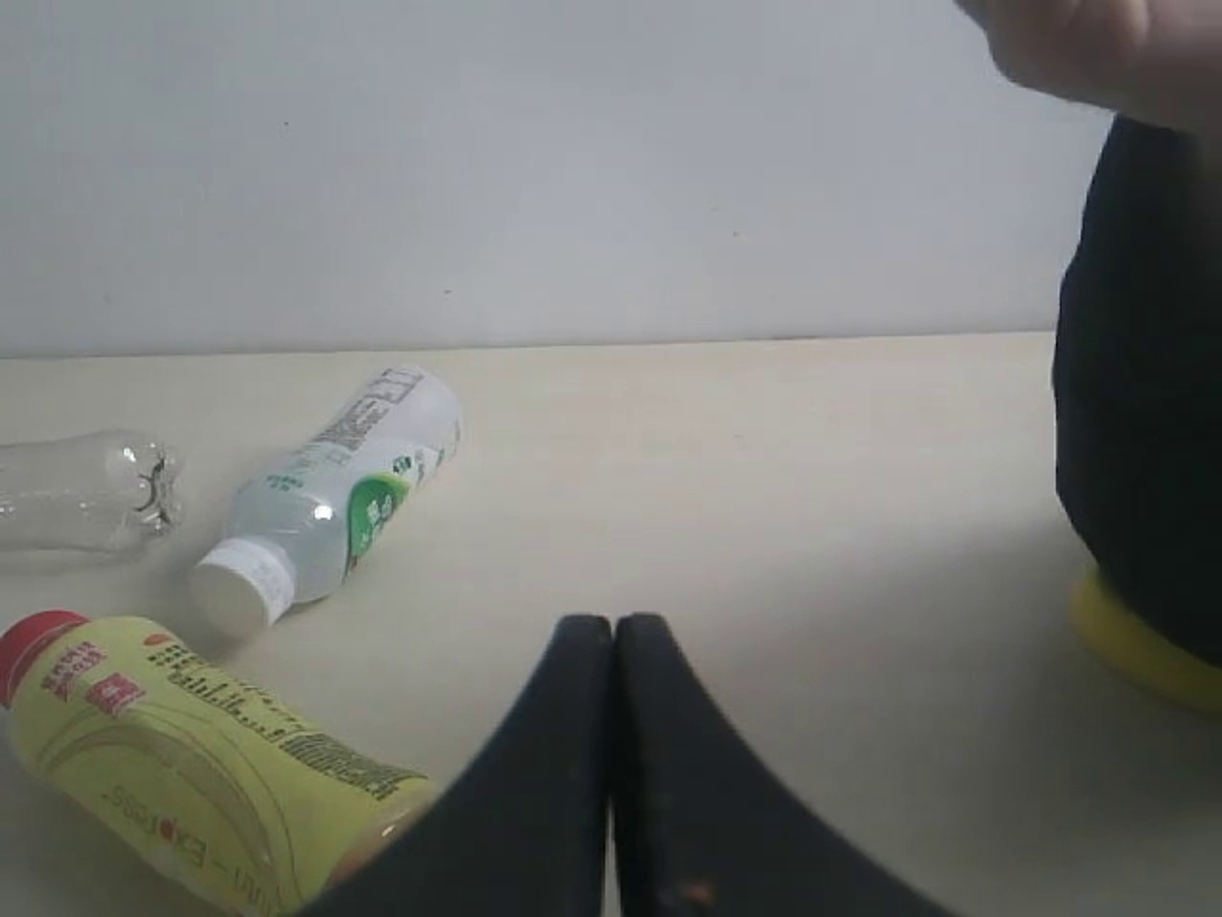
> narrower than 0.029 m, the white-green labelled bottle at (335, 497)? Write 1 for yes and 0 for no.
0
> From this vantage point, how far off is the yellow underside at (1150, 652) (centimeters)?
38.4 cm
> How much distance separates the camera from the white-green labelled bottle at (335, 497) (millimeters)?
437 mm
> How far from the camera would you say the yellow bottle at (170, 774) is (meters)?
0.293 m
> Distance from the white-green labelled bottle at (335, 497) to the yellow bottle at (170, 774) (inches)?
6.4 in
